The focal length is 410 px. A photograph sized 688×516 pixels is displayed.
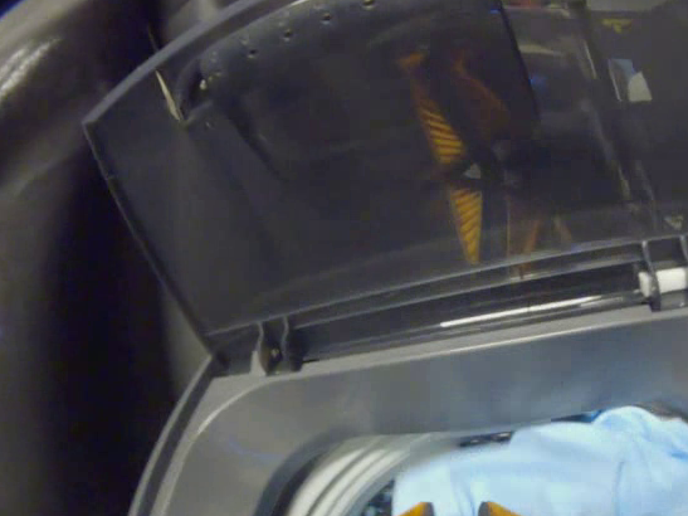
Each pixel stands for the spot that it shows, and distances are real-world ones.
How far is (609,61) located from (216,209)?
8.01 inches

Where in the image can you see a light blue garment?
(601,488)

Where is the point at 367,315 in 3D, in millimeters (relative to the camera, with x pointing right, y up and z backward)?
(13, -36, -224)

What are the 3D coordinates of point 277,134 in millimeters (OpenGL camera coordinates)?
(-35, 68, -188)

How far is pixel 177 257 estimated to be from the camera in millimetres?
247

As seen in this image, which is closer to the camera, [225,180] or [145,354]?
[225,180]

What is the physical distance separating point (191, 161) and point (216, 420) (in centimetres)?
16.6

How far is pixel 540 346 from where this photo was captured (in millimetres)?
154

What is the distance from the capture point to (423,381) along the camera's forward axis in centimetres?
18.3

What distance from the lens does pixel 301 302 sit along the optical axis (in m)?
0.237

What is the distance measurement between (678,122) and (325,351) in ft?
0.756

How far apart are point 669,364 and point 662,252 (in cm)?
6.0

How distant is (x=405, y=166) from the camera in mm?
181

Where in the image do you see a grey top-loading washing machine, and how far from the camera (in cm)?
(526,369), 16.0 cm

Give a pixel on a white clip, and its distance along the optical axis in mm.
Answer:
(669, 283), 136 mm

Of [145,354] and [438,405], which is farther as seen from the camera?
[145,354]

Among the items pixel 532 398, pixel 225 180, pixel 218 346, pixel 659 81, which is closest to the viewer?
pixel 659 81

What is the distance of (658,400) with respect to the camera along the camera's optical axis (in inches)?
5.53

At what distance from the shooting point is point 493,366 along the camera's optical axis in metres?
0.166

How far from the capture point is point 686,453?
0.110 metres
